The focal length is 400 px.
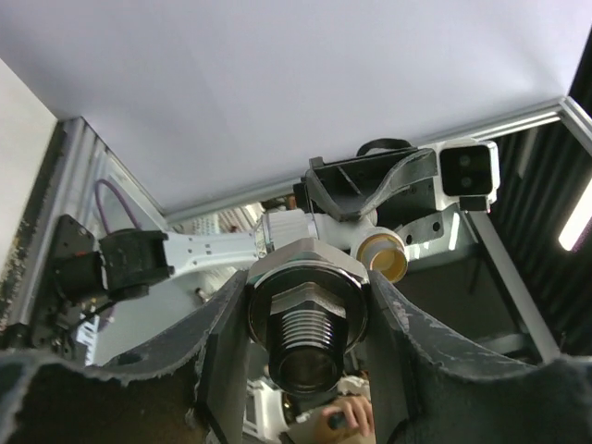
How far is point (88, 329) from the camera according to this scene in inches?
22.64

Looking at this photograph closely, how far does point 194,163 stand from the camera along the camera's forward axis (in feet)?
2.729

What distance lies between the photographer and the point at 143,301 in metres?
0.742

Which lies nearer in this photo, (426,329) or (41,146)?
(426,329)

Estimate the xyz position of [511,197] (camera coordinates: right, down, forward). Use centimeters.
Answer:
(207.1, -23.5, 373.4)

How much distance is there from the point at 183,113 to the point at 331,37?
0.293 meters

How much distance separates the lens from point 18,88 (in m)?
0.576

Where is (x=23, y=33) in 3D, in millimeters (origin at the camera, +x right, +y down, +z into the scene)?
(-390, -270, 587)

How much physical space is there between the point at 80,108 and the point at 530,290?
166.38 inches

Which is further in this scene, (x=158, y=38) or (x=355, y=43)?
(x=355, y=43)

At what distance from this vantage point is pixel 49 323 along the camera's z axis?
504 millimetres

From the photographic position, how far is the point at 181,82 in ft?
2.238

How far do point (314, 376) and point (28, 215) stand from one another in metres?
0.566

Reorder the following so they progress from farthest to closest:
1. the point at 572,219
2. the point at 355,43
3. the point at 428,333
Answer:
1. the point at 572,219
2. the point at 355,43
3. the point at 428,333

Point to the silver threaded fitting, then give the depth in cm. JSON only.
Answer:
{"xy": [309, 319], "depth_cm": 10.9}

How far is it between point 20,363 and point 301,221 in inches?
8.26

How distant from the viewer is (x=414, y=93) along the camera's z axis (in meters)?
0.768

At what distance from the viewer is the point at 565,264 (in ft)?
10.335
